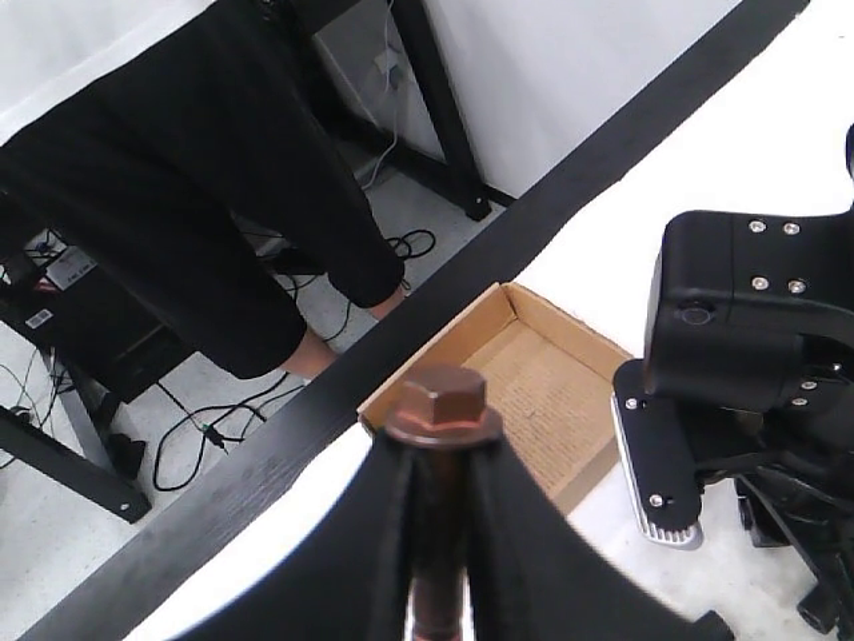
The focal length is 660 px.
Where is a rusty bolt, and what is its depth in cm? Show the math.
Location: (441, 413)
Edge pixels: (395, 407), (487, 407)
Size in the image = 487 - 395 = 92 px
Physical size: about 1.5 cm
Distance from the camera = focal length * physical size / size in the image = 660 * 1.5 / 92 = 10.8 cm
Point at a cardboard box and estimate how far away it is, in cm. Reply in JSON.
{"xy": [547, 366], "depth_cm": 50.6}
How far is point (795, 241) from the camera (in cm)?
21.8
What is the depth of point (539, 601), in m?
0.067
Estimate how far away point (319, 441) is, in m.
0.538
